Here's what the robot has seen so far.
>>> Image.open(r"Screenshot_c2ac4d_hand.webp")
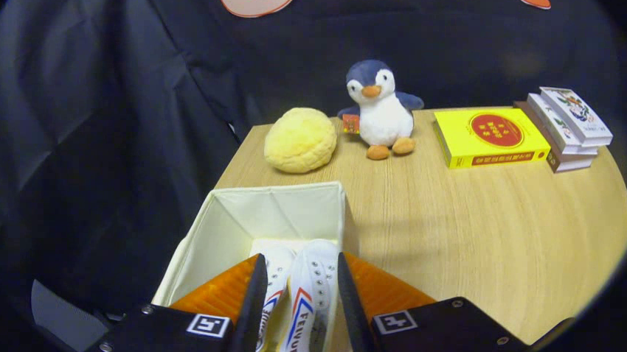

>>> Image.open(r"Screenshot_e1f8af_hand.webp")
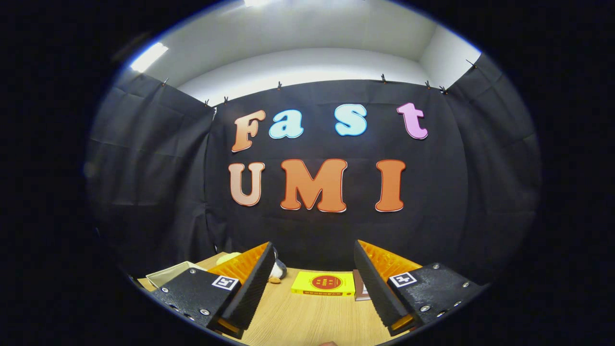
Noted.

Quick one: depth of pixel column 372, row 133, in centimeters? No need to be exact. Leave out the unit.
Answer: 80
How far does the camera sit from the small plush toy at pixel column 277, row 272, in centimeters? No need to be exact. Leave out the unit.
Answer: 57
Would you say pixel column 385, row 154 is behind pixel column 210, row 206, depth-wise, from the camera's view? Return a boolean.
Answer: False
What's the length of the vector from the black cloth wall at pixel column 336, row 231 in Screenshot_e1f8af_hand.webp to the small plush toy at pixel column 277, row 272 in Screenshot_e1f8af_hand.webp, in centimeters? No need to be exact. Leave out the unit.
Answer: 39
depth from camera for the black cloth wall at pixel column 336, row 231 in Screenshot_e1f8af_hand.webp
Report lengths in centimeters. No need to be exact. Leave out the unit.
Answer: 79
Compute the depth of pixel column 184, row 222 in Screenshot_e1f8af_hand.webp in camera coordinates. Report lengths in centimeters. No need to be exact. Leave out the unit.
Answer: 89
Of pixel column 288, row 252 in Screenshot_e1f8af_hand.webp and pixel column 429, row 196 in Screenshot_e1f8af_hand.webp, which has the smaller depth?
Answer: pixel column 429, row 196 in Screenshot_e1f8af_hand.webp
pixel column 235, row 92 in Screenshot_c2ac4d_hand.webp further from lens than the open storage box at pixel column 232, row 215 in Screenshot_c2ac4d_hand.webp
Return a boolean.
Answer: True
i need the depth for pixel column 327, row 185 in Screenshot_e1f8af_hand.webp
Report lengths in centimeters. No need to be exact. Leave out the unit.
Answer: 83
